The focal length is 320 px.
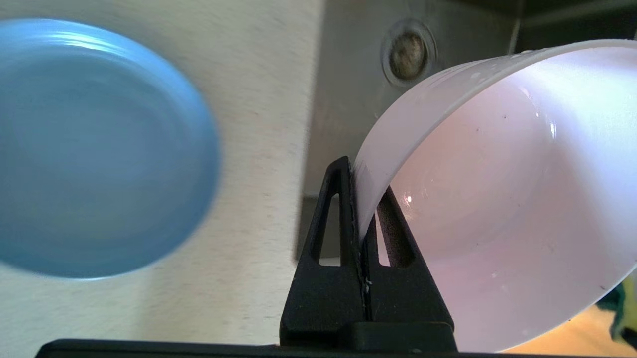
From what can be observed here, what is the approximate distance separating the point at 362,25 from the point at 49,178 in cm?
49.7

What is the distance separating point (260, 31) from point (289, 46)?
0.03m

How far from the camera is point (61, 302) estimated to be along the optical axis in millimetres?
287

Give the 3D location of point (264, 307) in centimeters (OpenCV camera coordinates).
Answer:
(-6.3, 14.3, 37.1)

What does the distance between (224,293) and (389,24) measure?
0.51 meters

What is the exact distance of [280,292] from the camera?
1.228 feet

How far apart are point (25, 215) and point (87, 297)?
0.293 feet

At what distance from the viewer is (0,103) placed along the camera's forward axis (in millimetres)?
235

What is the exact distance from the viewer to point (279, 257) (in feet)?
1.19

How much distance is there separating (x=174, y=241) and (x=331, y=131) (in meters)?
0.36

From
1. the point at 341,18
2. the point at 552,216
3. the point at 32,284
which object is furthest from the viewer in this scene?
the point at 341,18

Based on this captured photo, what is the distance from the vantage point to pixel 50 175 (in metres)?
0.26

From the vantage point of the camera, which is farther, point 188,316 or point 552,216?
point 188,316

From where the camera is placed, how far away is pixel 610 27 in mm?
524

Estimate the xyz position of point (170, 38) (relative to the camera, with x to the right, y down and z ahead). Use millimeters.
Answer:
(-123, -121, 266)

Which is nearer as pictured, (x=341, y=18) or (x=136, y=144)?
(x=136, y=144)

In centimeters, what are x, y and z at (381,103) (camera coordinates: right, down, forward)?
(11.7, -15.2, 61.0)

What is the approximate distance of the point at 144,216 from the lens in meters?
0.30

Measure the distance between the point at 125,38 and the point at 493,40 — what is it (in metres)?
0.68

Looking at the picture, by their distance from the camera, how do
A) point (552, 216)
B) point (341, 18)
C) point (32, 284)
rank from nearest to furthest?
point (552, 216), point (32, 284), point (341, 18)

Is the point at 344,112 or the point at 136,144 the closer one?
the point at 136,144

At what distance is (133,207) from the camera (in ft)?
0.96

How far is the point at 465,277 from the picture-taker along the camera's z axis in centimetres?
17.9
